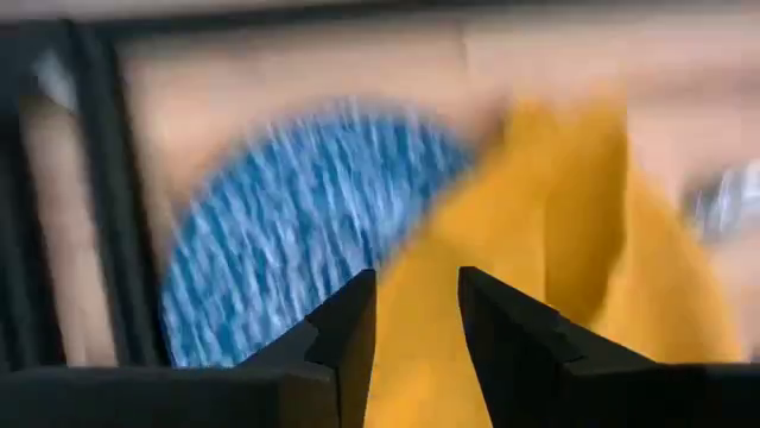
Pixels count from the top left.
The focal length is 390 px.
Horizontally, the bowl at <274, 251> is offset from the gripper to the left.
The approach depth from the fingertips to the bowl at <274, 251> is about 10.7cm.
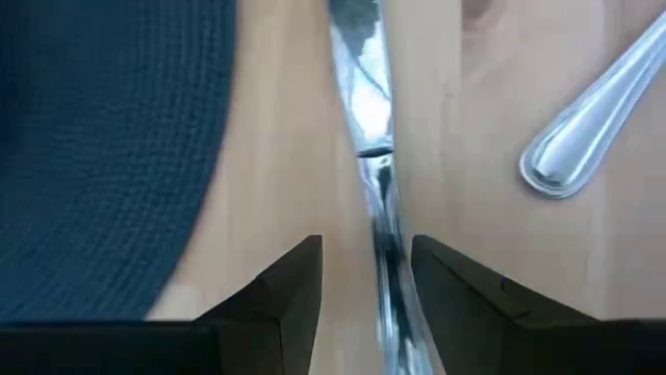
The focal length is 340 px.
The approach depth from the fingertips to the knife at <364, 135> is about 2.3cm.
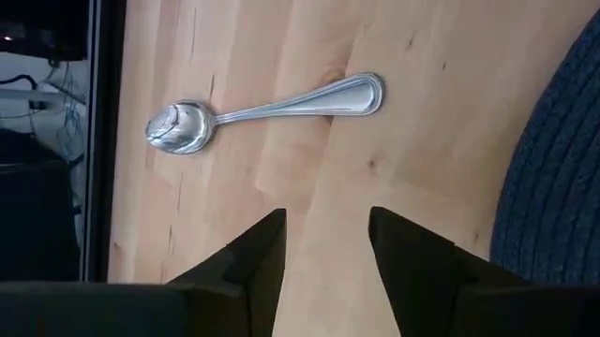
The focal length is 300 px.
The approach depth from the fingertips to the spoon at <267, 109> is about 9.3cm.
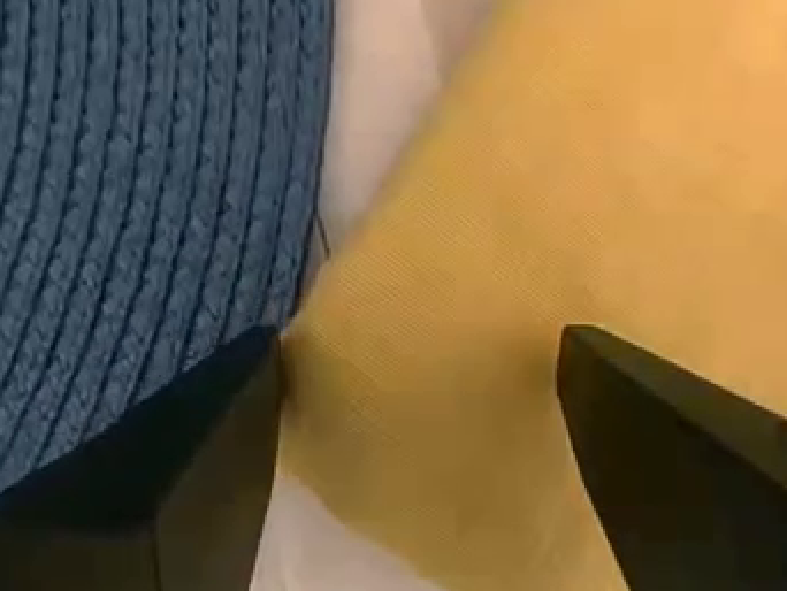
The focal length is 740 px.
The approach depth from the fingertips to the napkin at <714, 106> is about 2.4cm.
